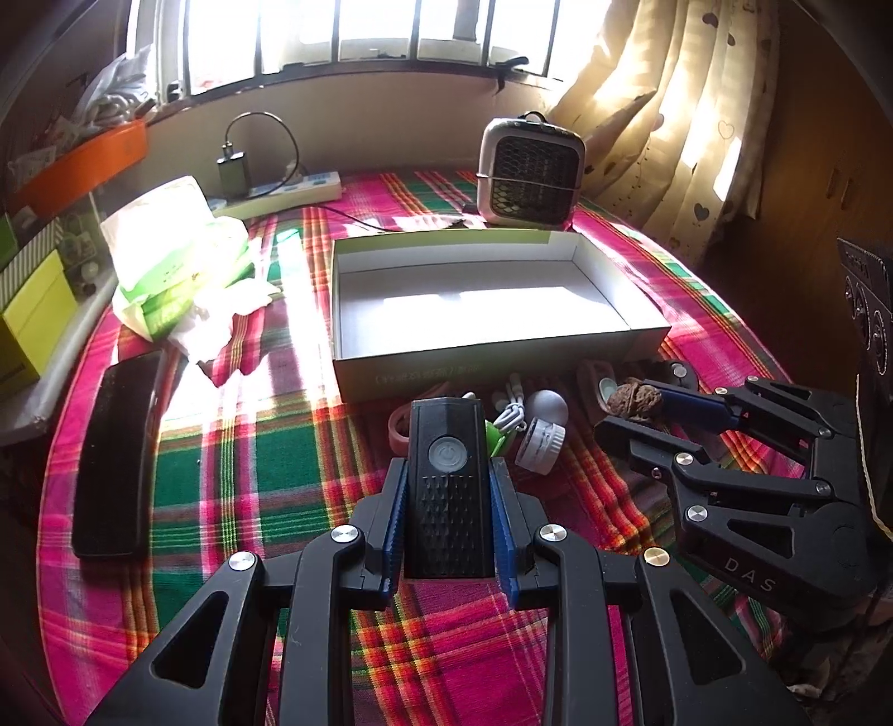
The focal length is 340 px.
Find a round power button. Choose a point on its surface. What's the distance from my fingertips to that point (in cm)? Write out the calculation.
Where the fingertips would meet: pixel (445, 469), depth ≈ 13.1 cm
Round power button: pixel (449, 455), depth ≈ 11.1 cm
Forward = object depth − fingertip depth = 11.1 − 13.1 = -2.0 cm
Right of the fingertips ≈ 0.1 cm
Down from the fingertips ≈ -1.0 cm
Distance = √(forward² + right² + down²) = √((-2.0)² + 0.1² + (-1.0)²) = 2.2 cm
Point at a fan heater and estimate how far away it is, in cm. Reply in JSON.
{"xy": [531, 179], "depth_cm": 32.2}
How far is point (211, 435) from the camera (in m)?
0.172
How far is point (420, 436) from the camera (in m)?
0.115
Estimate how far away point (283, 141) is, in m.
0.448
